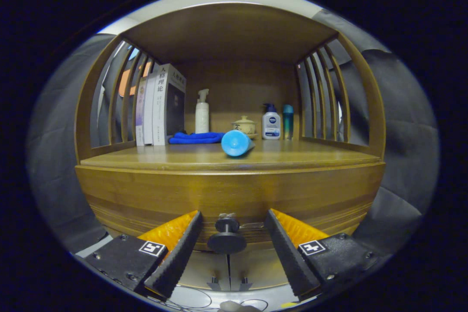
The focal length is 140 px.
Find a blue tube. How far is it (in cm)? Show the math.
Location: (235, 143)
Endpoints: (224, 151), (247, 135)
Span in pixels = √((247 − 224)² + (151 − 135)²) = 28 px
True span ≈ 3.3 cm
Distance = focal length × true span / span in pixels = 140 × 3.3 / 28 = 16.5 cm
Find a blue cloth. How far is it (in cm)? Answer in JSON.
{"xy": [196, 138], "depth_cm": 33.3}
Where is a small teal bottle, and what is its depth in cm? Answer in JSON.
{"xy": [287, 121], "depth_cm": 44.9}
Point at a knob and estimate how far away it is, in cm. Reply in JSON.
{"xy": [227, 236], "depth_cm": 10.2}
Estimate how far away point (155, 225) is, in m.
0.139
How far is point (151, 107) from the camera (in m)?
0.288
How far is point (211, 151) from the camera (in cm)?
21.2
